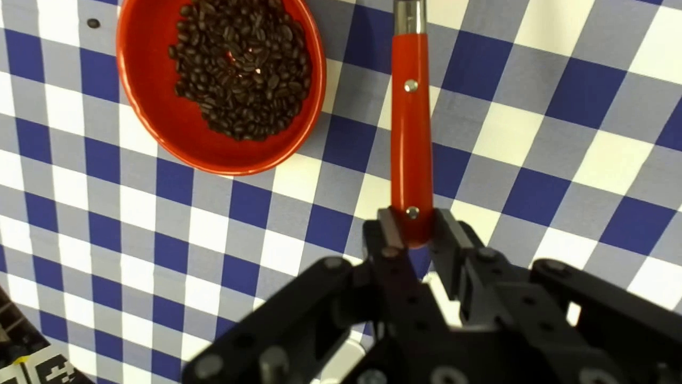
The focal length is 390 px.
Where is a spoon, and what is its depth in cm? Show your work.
Pixel: (410, 134)
Edge pixels: (391, 124), (430, 123)
Apparent span = sqrt((430 - 391)**2 + (124 - 123)**2) = 39 px
Real span ~ 1.6 cm
Distance = focal length * real span / apparent span = 390 * 1.6 / 39 = 16.0 cm
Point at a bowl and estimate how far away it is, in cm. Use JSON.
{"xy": [147, 79], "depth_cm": 31.5}
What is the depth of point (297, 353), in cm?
9.5
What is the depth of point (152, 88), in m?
0.318
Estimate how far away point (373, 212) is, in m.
0.357
